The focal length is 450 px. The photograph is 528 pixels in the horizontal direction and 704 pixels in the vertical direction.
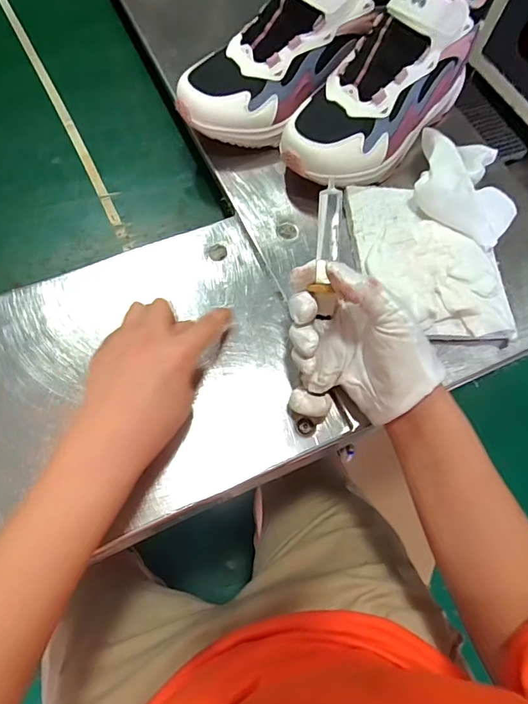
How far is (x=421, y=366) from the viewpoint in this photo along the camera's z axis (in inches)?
12.25

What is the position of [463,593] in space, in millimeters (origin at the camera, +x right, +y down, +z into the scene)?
(143, 174, 331)

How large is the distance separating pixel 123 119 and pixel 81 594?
1.794ft

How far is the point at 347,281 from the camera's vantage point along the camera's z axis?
306 millimetres

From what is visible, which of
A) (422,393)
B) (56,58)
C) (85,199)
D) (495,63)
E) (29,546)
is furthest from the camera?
(495,63)

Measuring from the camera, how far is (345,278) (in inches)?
12.06

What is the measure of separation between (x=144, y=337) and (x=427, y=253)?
26.6cm

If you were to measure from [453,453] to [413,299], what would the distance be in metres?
0.131

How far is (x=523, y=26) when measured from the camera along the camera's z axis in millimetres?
1396

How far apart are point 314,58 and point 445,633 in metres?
0.564

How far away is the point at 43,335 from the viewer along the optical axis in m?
0.373

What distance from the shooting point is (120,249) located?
0.454 meters

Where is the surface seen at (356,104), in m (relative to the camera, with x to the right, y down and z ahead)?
(0.084, -0.226, 0.414)

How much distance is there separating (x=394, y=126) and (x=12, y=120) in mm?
430

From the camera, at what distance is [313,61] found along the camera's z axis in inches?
17.48

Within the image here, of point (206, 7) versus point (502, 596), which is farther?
point (206, 7)

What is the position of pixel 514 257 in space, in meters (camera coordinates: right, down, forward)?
(0.240, -0.091, 0.444)

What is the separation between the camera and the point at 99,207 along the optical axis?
0.471 meters

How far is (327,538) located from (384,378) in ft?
0.882

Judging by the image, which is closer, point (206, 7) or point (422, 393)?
point (422, 393)

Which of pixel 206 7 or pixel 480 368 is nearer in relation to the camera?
pixel 480 368

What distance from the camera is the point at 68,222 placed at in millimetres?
459

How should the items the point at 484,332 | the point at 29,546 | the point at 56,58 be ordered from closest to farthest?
the point at 29,546 < the point at 484,332 < the point at 56,58
